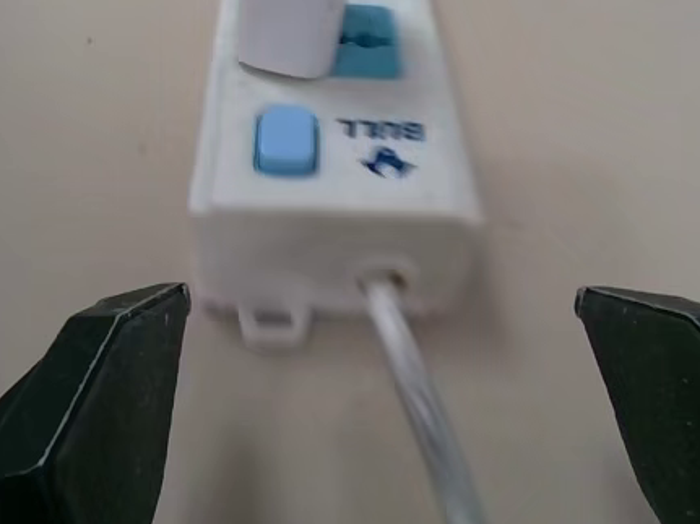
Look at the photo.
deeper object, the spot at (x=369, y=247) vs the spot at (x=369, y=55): the spot at (x=369, y=55)
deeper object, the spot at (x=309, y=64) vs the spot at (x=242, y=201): the spot at (x=309, y=64)
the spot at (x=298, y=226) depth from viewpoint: 12.5 centimeters
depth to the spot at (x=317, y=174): 12.8 centimeters
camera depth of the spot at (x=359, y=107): 14.3 centimeters
